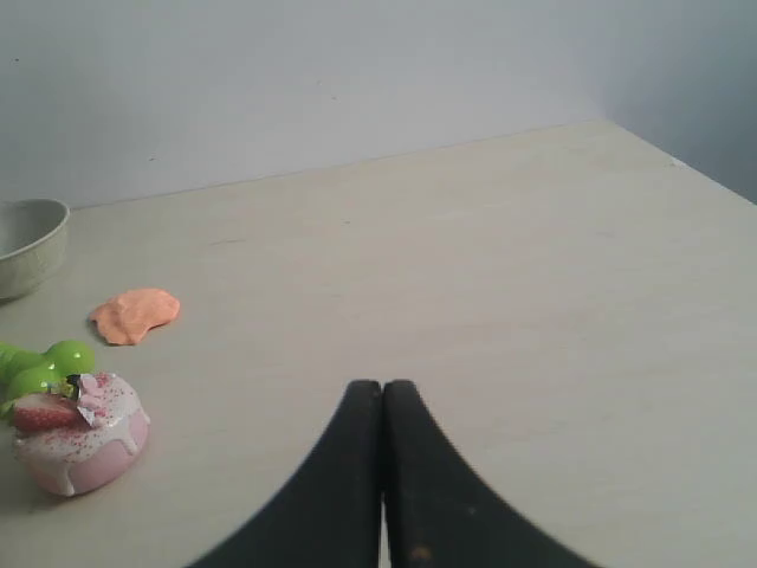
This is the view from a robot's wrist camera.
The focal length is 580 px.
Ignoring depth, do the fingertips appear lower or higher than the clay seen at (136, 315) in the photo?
In the photo, the fingertips appear lower than the clay seen at (136, 315).
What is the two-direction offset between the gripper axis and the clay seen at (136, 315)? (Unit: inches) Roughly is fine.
Shift 7 in left and 5 in down.
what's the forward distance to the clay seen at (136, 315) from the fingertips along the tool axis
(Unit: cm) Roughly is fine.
32 cm in the pointing direction.
